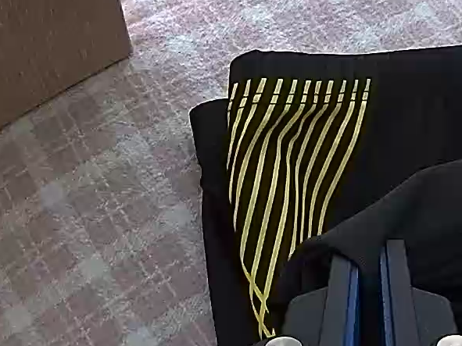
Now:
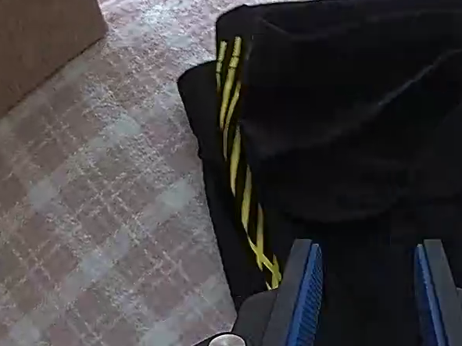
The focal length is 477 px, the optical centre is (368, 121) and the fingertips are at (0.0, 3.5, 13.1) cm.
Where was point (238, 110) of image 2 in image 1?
[246, 148]
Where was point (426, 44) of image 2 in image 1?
[428, 107]
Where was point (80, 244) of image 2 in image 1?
[81, 246]
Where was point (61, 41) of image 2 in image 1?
[87, 54]
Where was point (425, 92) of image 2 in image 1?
[421, 153]
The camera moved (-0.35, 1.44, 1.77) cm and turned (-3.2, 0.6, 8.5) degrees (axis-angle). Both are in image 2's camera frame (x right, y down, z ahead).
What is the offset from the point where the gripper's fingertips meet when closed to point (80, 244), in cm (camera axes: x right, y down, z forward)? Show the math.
In image 1: (81, 246)
Lens distortion: noticeable, but triangulation still works here
Without the rotation = (81, 246) rotated by (3.2, -0.6, -8.5) degrees = (98, 259)
Disparity in x = 98 − 80 = 18 px
Pixels from centre = 98 − 368 = -270 px
Depth = (focal length × move right − pixels from centre × move ahead) ÷ disparity = (477 × (-0.35) − (-270) × 1.77) ÷ 18 = (-166.95 − (-477.9)) ÷ 18 = 310.95 ÷ 18 = 17.3 cm
Right of the camera ≈ -12.4 cm
Down from the camera ≈ 5.3 cm
Offset = (right, down, depth) − fingertips = (-12.4, 5.3, 17.3) − (0.0, 3.5, 13.1) = (-12.4, 1.8, 4.2) cm
Between the fingers? no
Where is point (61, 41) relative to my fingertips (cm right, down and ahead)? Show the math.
In image 1: (87, 54)
Lens distortion: too large to triangulate
Estimated depth ≈ 17.9 cm
Right of the camera ≈ -13.7 cm
Down from the camera ≈ -3.6 cm
Offset = (right, down, depth) − fingertips = (-13.7, -3.6, 17.9) − (0.0, 3.5, 13.1) = (-13.7, -7.1, 4.8) cm
Between the fingers? no
